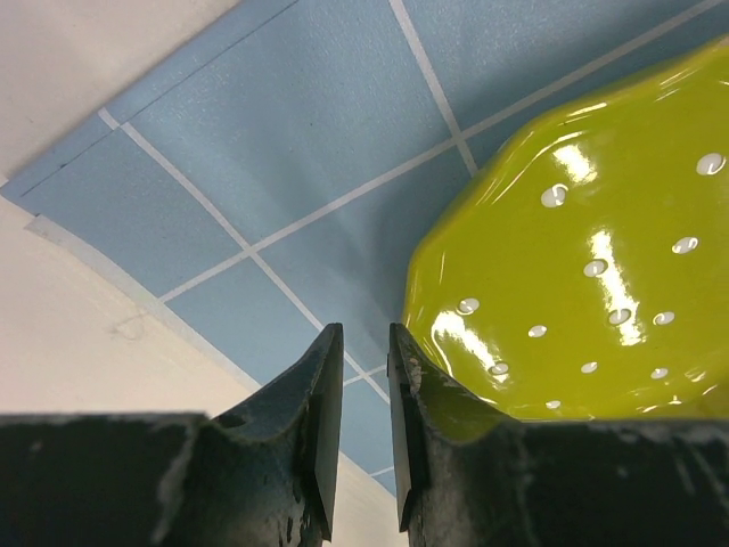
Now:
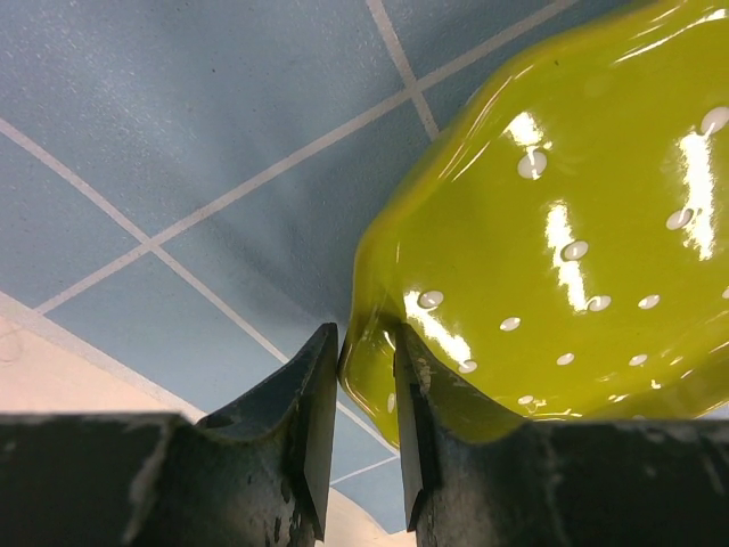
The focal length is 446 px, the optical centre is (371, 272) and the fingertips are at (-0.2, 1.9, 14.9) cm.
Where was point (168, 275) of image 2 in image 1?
[260, 276]
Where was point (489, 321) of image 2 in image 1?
[518, 328]
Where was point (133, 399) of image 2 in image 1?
[219, 379]
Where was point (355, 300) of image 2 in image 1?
[407, 301]
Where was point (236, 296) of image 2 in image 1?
[310, 297]
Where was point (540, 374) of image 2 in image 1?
[566, 380]
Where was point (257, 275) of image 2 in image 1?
[329, 279]
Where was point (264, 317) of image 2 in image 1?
[331, 315]
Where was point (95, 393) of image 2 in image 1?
[189, 372]
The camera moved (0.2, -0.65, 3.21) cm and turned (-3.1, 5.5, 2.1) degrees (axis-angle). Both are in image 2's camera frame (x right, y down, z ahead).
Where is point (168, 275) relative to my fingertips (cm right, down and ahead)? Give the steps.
Match in image 1: (260, 276)
Lens distortion: small
With the camera's turn undone = (260, 276) rotated by (3.1, -5.5, -2.1) degrees = (213, 257)
Parallax in x = 213 - 168 = 45 px
Pixels from centre = 213 - 371 = -158 px
Depth = (focal length * move right - pixels from centre * move ahead) / parallax = (446 * 0.2 - (-158) * 3.21) / 45 = (89.2 - (-507.18)) / 45 = 596.38 / 45 = 13.3 cm
Right of the camera = (x - centre x) * depth / focal length = (168 - 371) * 13.3 / 446 = -6.1 cm
Down from the camera = (y - centre y) * depth / focal length = (275 - 272) * 13.3 / 446 = 0.1 cm
From the fingertips = (right, down, depth) - fingertips = (-6.1, 0.1, 13.3) - (-0.2, 1.9, 14.9) = (-5.9, -1.8, -1.6) cm
Between the fingers? no
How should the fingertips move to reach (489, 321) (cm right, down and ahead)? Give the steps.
Match in image 1: (518, 328)
Lens distortion: small
With the camera's turn undone = (518, 328) rotated by (3.1, -5.5, -2.1) degrees = (473, 298)
Parallax in y = 298 - 321 = -23 px
Pixels from centre = 298 - 272 = 26 px
Depth = (focal length * move down - pixels from centre * move ahead) / parallax = (446 * (-0.65) - 26 * 3.21) / (-23) = (-289.9 - 83.46) / (-23) = -373.36 / (-23) = 16.2 cm
Right of the camera = (x - centre x) * depth / focal length = (489 - 371) * 16.2 / 446 = 4.3 cm
Down from the camera = (y - centre y) * depth / focal length = (321 - 272) * 16.2 / 446 = 1.8 cm
From the fingertips = (right, down, depth) - fingertips = (4.3, 1.8, 16.2) - (-0.2, 1.9, 14.9) = (4.5, -0.1, 1.3) cm
Between the fingers? maybe
